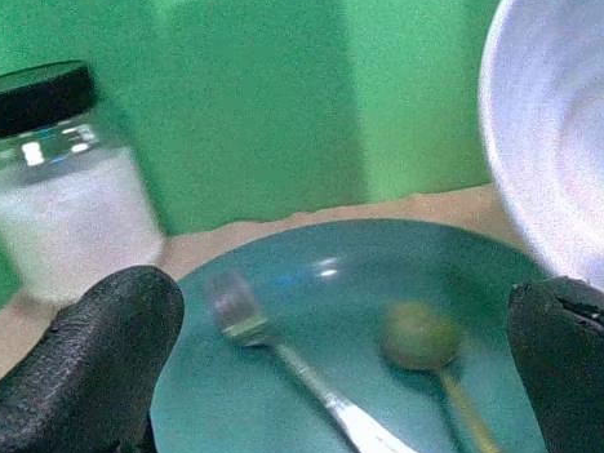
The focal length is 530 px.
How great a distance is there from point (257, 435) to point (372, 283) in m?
0.109

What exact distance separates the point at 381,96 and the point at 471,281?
0.170 meters

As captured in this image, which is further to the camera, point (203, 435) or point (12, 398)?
point (203, 435)

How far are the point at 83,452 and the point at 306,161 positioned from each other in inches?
13.92

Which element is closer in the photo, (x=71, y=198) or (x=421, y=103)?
(x=71, y=198)

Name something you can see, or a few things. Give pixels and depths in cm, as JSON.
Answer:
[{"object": "green-tipped spoon", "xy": [431, 350], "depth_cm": 24.2}, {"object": "silver fork", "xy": [322, 387], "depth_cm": 24.1}]

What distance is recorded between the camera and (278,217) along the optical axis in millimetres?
427

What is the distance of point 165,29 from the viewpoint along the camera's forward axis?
37.0 centimetres

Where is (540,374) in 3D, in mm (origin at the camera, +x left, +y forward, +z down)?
(-40, 87, 25)

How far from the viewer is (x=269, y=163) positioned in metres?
0.408

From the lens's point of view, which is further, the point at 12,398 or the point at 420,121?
the point at 420,121

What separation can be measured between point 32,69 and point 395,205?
280mm

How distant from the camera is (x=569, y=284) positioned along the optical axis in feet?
0.285

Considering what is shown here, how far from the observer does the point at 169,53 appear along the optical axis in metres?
0.377

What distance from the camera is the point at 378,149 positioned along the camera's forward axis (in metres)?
0.403

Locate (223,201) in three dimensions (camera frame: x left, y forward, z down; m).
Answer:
(0.062, 0.423, -0.019)

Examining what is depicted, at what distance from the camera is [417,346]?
0.799ft

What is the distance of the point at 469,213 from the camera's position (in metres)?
0.378
